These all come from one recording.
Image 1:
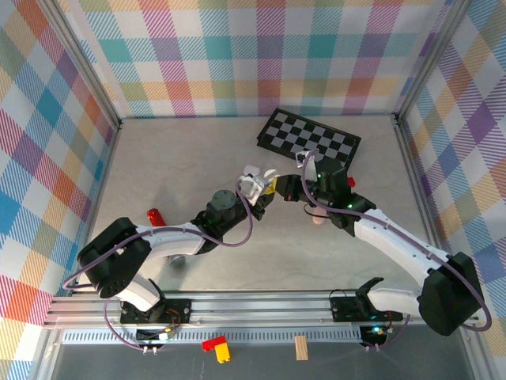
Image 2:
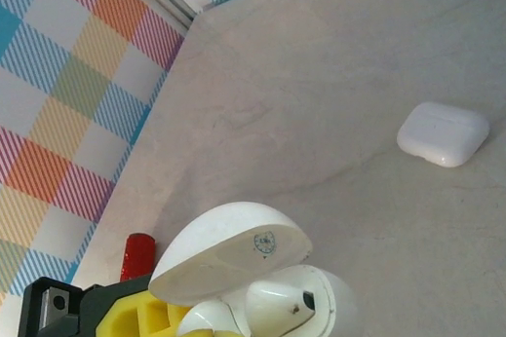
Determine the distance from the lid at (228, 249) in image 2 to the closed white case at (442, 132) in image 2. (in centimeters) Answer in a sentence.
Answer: The straight-line distance between the lid at (228, 249) in image 2 and the closed white case at (442, 132) in image 2 is 26.6 cm.
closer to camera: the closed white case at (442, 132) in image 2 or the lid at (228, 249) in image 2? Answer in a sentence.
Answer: Of the lid at (228, 249) in image 2 and the closed white case at (442, 132) in image 2, the one nearer the lens is the lid.
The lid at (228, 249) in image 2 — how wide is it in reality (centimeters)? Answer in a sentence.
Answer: The width of the lid at (228, 249) in image 2 is 2.2 cm.
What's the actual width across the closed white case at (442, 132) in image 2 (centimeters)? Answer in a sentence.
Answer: The width of the closed white case at (442, 132) in image 2 is 5.7 cm.
